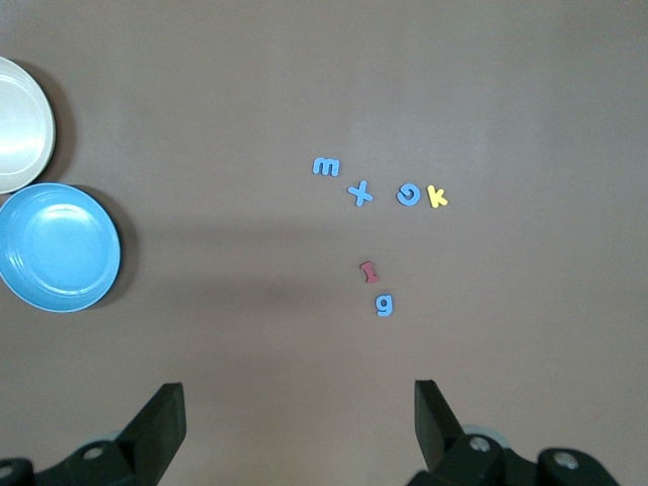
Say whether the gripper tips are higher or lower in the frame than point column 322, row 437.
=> higher
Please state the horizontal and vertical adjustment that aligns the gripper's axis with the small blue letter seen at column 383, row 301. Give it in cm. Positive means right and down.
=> (10.2, 7.7)
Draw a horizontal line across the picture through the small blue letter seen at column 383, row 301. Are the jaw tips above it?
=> no
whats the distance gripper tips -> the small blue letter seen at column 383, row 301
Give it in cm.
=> 44.8
